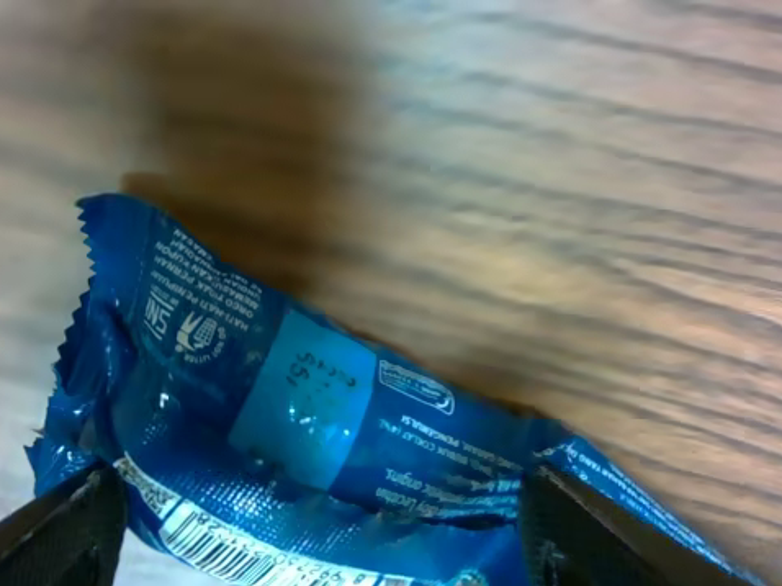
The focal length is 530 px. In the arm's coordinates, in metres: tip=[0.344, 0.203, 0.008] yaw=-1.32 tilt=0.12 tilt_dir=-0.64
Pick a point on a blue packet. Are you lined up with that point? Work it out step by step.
Blue packet: pixel (323, 472)
Where the gripper would land: (319, 487)
Offset right in the image ≈ 0.001 m
Offset up in the image ≈ 0.002 m
Image right, in the arm's axes = (cos(yaw), sin(yaw)) = (cos(-1.32), sin(-1.32)) = (0.248, -0.969)
Image up, in the arm's axes = (-sin(yaw), cos(yaw)) = (0.969, 0.248)
Move = offset right × image right + offset up × image up = 0.001 × (0.248, -0.969) + 0.002 × (0.969, 0.248) = (0.002, 0.000) m
New position = tip + move = (0.344, 0.203) + (0.002, 0.000) = (0.346, 0.203) m
Distance to move = √(0.002² + 0.000²) = 0.002 m
Lined up (within 0.02 m)? 0.002 < 0.02, so yes
